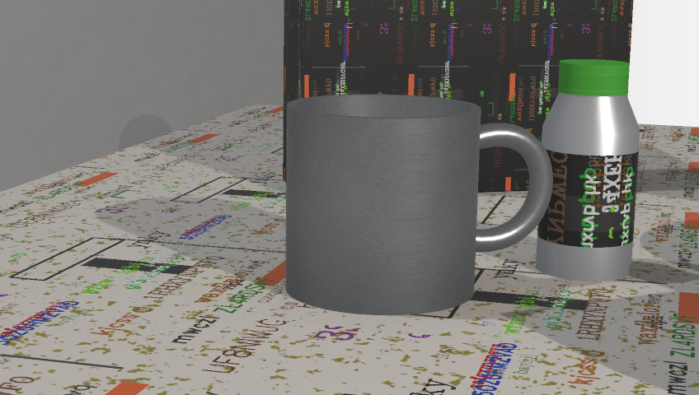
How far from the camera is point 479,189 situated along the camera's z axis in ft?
2.45

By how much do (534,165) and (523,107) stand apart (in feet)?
0.68

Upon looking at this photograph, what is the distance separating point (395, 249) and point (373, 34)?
24.6cm

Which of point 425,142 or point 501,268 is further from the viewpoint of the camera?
point 501,268

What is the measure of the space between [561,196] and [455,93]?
191 millimetres

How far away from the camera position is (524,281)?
1.815ft

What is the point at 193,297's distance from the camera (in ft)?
1.70

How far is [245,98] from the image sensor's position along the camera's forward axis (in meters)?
4.43

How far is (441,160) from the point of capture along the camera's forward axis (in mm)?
493

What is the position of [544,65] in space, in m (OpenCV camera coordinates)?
(0.113, -0.077, 0.742)

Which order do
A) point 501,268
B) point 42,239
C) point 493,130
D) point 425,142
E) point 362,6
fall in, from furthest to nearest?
point 362,6, point 42,239, point 501,268, point 493,130, point 425,142

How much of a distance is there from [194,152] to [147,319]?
39.2 centimetres

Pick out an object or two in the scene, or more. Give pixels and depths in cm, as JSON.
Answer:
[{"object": "mug", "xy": [395, 201], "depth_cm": 49.0}]

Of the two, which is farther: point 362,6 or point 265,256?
point 362,6

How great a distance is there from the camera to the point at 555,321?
1.623 feet

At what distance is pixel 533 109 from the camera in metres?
0.75

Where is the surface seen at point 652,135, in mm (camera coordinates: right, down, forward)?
(233, -48, 988)

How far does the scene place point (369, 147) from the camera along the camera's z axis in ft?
1.59
